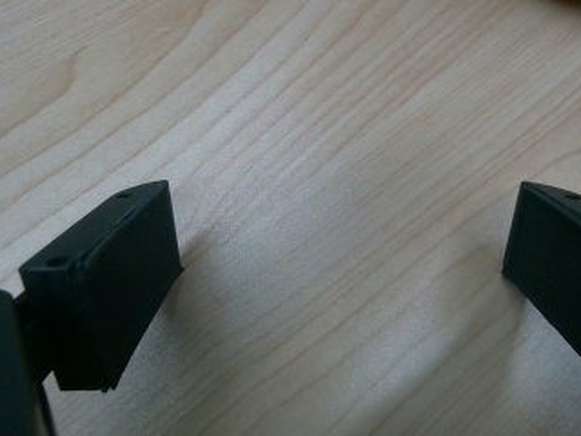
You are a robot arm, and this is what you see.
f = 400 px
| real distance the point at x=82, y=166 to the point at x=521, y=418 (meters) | 0.130 |
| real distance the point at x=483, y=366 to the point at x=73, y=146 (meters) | 0.126 |
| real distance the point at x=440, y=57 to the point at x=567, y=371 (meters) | 0.098 |
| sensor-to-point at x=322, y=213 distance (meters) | 0.107 |
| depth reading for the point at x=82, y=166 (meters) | 0.116 |
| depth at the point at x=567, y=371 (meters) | 0.088 |
